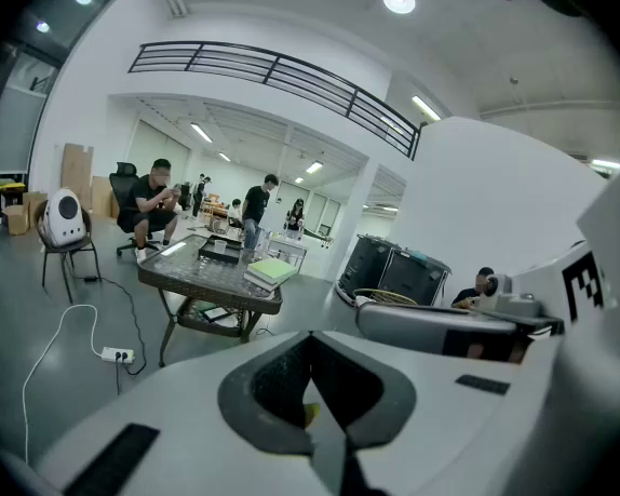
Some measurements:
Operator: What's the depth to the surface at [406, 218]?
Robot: 2.68 m
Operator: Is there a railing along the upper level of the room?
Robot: Yes, a dark railing runs along the upper level.
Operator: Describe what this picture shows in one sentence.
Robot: A wide-angle view from a gripper shows a large white room with several people, a low table with a green item on top, chairs, and a power strip on the grey floor.
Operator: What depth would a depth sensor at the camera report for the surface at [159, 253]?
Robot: 0.60 m
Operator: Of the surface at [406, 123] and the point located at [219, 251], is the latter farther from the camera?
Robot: No
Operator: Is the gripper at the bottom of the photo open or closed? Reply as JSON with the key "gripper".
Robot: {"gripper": "closed"}
